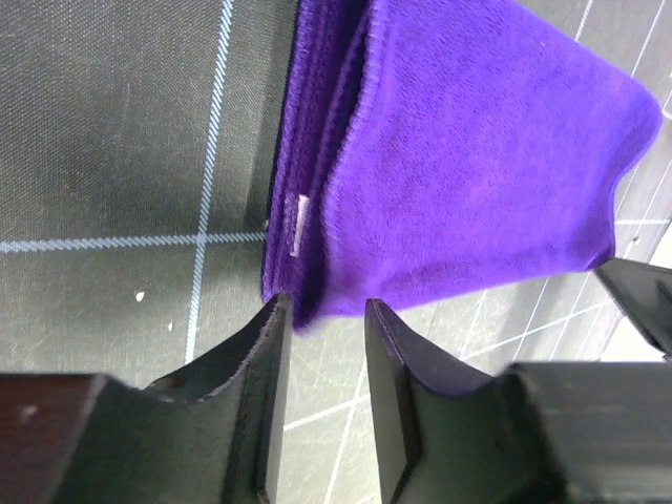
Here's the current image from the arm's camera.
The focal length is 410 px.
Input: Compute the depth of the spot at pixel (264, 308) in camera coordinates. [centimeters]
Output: That's 13 centimeters.
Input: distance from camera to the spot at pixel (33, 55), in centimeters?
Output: About 10 centimeters.
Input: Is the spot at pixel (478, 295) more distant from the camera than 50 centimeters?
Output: No
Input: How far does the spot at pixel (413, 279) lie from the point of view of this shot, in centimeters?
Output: 20 centimeters, roughly.
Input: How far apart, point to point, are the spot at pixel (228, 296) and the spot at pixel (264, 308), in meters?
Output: Estimated: 0.03 meters.
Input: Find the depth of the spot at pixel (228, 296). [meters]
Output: I'd say 0.16 meters.
